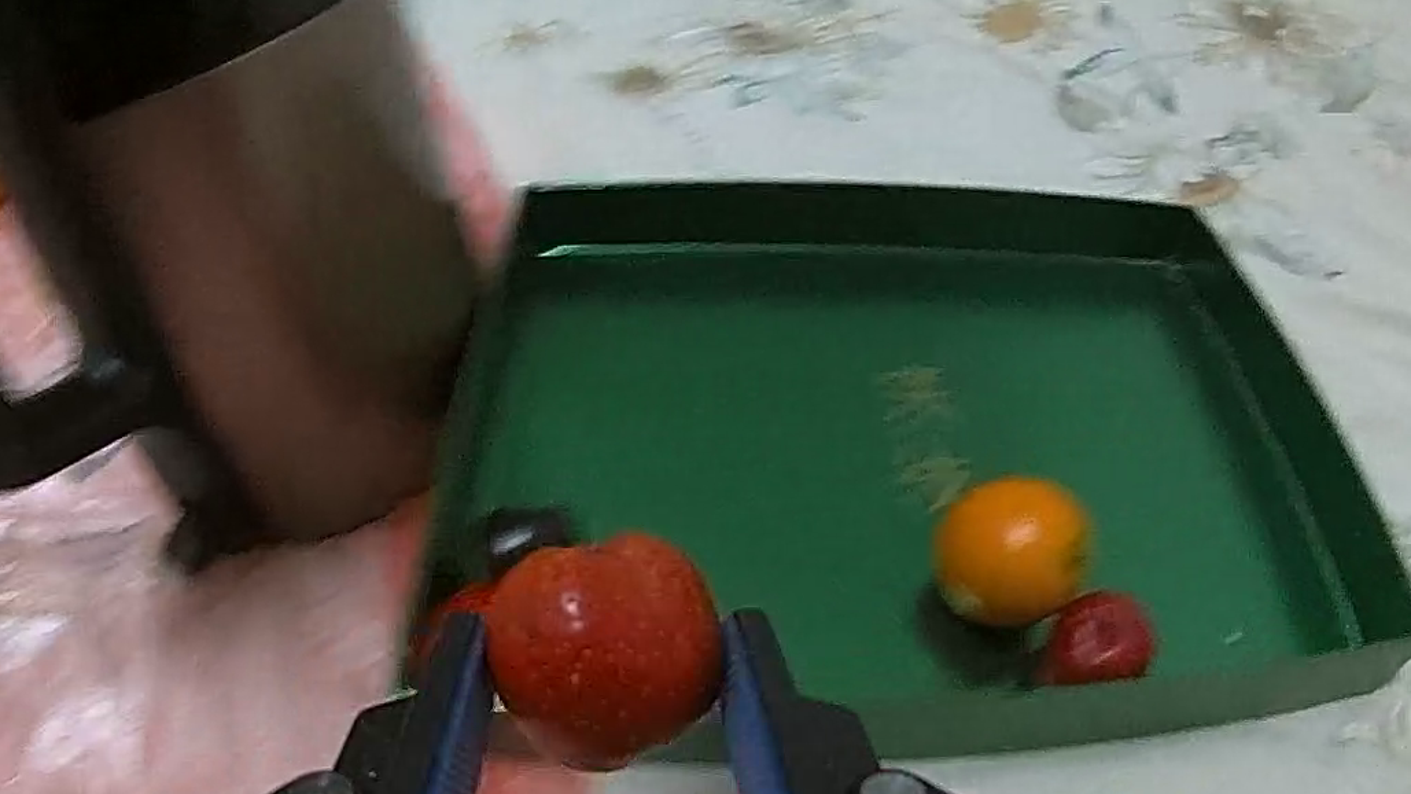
**Question:** If you stood beside the camera facing the same way as the lens, which side is the tall cylindrical kettle on, right or left?
**Answer:** left

**Question:** If the small red fruit located at (1098, 636) were nudged slightly to the right from the camera's view, would the small red fruit located at (1098, 636) and the red apple end up closer together or further apart?
**Answer:** further apart

**Question:** For the longest reach from an image edge to the tall cylindrical kettle, should the arm enter from the left or right edge?
**Answer:** right

**Question:** If the gripper were lined up over the small red fruit located at (1098, 636) but meant to reach the red apple, which way should it shift in the image, left or right?
**Answer:** left

